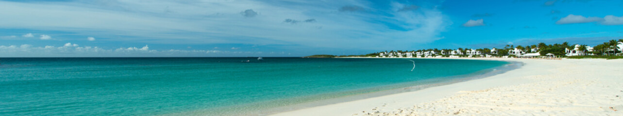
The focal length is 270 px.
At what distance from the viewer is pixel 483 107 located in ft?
27.3

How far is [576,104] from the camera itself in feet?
27.0

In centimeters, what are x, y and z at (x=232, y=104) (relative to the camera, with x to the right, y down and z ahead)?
(-341, 203, 1173)

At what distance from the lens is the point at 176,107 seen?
36.5 feet

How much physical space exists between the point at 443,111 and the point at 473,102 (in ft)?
6.44

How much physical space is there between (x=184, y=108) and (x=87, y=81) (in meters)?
18.7

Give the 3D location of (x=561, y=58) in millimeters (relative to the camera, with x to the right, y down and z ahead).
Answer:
(71007, 207, 77125)

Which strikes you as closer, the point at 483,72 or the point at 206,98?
the point at 206,98

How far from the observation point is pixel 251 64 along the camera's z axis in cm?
7275

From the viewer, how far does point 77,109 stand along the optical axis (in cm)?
1092

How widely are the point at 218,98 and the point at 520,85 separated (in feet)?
51.8

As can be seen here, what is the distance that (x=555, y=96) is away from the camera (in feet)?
31.8

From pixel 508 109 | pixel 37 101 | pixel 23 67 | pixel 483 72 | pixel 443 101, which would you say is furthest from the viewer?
pixel 23 67

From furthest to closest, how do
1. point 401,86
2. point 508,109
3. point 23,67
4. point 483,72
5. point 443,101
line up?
point 23,67 > point 483,72 > point 401,86 > point 443,101 > point 508,109

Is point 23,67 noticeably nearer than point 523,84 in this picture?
No

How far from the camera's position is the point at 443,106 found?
29.0 ft

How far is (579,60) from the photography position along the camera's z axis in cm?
6231

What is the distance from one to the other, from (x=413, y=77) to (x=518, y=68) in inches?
825

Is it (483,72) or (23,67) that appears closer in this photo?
(483,72)

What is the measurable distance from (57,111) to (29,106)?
241 cm

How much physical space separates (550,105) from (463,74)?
23.4m

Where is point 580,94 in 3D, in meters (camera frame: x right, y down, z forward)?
(10.11, 1.36, 10.20)

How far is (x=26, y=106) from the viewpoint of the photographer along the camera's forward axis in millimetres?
11633
